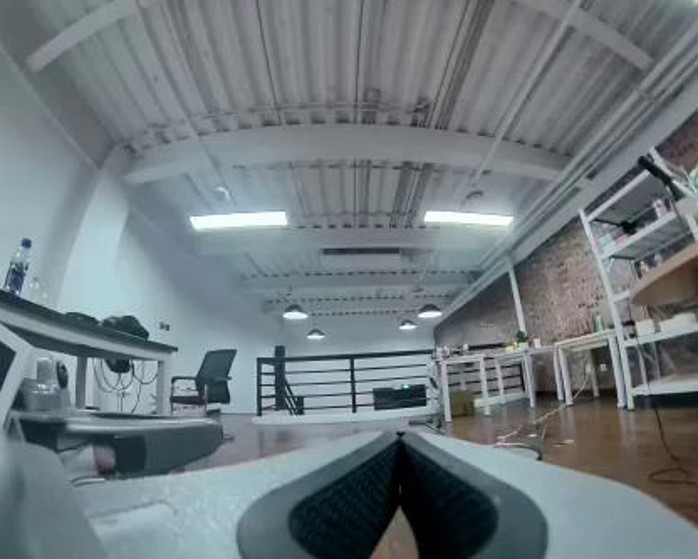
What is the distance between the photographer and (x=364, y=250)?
4.539 meters

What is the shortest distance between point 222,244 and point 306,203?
163.4cm

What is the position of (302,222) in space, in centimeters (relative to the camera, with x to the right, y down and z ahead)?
(-74.2, -90.5, 406.1)

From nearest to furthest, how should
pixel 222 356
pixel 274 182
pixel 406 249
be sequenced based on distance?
pixel 222 356 < pixel 274 182 < pixel 406 249

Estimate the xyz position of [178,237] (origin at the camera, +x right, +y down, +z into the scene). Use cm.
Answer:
(-276.4, -70.6, 387.1)

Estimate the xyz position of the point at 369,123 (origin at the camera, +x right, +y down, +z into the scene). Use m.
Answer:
(0.165, -1.640, 2.468)

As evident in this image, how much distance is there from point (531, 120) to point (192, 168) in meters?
3.611

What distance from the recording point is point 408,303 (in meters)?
6.034

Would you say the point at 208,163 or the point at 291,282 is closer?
the point at 208,163

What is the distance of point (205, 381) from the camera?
2.316 meters

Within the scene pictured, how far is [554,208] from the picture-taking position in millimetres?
2953

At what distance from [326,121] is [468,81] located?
1.441 meters

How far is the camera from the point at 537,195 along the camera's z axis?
298.5 cm

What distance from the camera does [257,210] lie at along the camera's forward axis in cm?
375.3

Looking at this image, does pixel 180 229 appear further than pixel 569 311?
Yes

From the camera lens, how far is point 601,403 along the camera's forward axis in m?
1.596

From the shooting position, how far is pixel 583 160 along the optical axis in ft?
6.696

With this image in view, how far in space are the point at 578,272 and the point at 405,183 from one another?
2656 millimetres

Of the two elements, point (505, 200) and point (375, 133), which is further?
point (505, 200)

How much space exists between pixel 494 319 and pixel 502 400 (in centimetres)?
215.5

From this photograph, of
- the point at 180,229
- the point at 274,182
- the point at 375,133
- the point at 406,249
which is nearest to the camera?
the point at 375,133

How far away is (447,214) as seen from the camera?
284.8cm

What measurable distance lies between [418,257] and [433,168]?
2.188 metres
